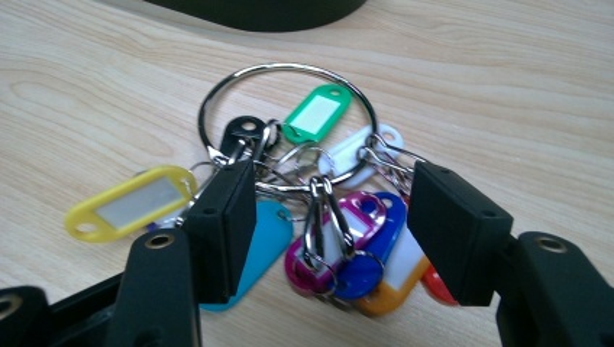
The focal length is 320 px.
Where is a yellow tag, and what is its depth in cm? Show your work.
Pixel: (116, 213)
Edges: (72, 234), (193, 176)
Apparent span = √((193 - 72)² + (234 - 176)²) = 134 px
Real span ≈ 4.7 cm
Depth = focal length · real span / apparent span = 320 · 4.7 / 134 = 11.2 cm
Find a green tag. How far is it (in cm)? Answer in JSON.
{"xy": [312, 119], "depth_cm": 15.4}
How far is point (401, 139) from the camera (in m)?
0.154
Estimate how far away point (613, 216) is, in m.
0.141
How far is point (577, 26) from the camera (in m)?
0.211
